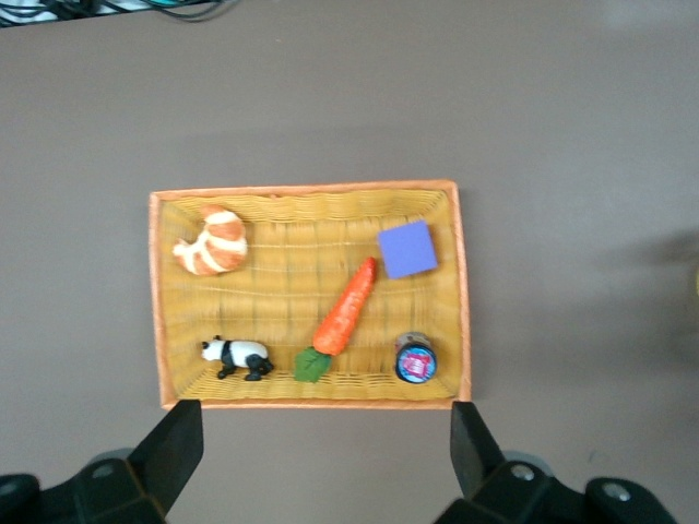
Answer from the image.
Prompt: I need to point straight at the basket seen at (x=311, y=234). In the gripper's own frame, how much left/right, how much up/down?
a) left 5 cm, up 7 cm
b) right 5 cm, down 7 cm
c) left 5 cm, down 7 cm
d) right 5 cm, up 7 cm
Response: a) left 5 cm, up 7 cm

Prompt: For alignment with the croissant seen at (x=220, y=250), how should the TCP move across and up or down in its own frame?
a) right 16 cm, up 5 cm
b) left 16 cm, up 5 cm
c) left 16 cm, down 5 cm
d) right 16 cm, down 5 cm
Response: b) left 16 cm, up 5 cm

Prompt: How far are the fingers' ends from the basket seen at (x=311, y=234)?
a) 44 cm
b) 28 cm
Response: a) 44 cm

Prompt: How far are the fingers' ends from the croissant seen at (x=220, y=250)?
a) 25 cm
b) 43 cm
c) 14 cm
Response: b) 43 cm

